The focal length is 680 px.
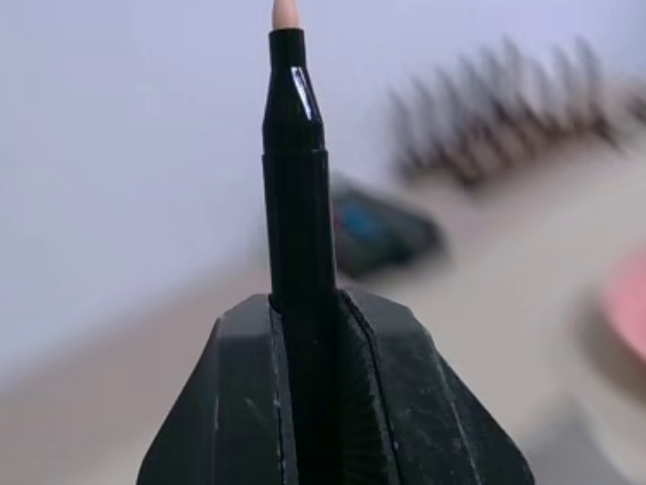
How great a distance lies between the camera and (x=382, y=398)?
0.233ft

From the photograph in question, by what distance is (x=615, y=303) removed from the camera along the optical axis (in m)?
0.469

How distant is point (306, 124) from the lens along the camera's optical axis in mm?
95

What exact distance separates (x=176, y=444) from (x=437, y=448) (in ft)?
0.084

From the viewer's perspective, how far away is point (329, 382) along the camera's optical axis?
0.091 meters

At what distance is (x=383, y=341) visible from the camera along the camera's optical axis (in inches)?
3.19

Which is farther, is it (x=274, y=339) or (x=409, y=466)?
(x=274, y=339)

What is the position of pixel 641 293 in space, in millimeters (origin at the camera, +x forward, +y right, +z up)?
(483, 215, -35)

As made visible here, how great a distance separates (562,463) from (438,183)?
17.58 inches

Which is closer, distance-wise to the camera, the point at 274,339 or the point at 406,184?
the point at 274,339

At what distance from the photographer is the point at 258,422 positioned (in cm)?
6.7

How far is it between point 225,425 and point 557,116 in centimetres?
87.2

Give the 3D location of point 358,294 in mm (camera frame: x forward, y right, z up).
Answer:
(97, 5, -8)

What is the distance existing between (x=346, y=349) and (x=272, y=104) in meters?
0.036

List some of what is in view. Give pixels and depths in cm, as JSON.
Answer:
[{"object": "marker", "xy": [296, 184], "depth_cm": 9.5}]

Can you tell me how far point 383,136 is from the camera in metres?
0.785

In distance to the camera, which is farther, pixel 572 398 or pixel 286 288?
pixel 572 398

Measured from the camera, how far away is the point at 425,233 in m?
0.603
